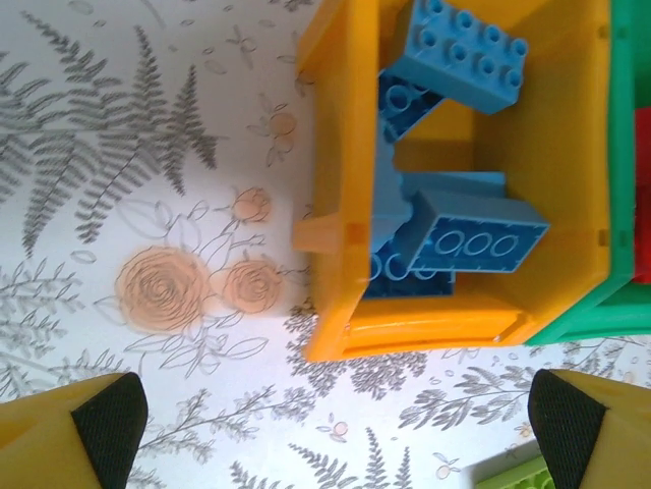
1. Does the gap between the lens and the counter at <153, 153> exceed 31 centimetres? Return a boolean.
False
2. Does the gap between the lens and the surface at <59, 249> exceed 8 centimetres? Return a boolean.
True
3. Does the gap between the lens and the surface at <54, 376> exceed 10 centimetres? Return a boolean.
True
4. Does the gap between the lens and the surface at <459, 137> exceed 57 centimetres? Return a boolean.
False
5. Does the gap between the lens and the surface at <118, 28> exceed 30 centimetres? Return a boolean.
False
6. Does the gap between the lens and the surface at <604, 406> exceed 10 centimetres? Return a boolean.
False
